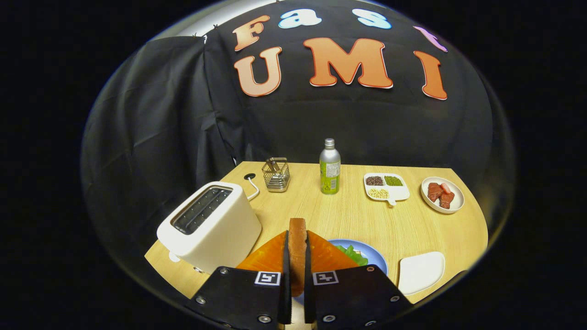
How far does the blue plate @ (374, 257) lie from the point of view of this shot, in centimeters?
22

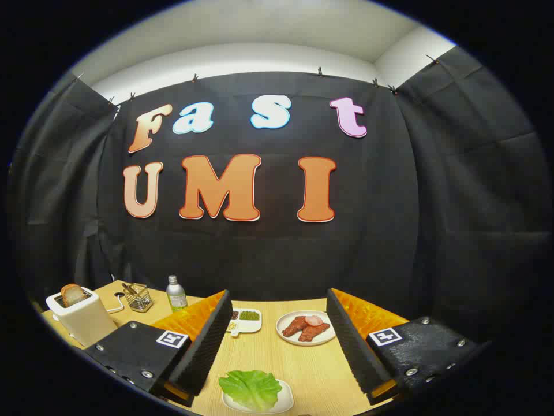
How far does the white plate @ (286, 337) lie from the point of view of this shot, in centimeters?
39

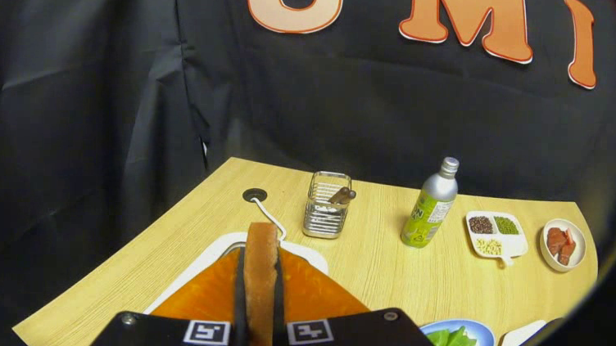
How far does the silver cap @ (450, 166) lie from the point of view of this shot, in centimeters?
37

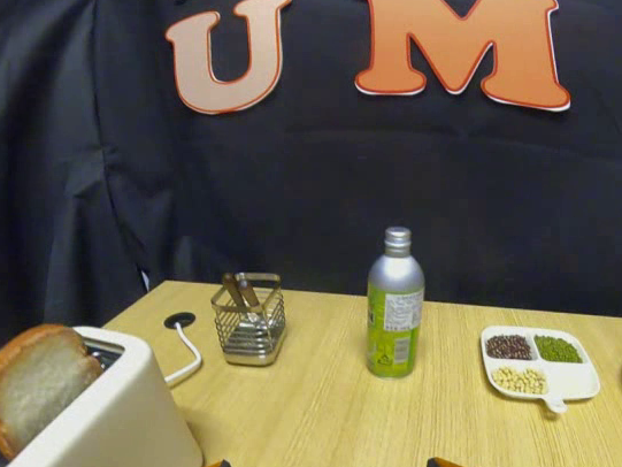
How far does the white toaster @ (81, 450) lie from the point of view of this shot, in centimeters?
14

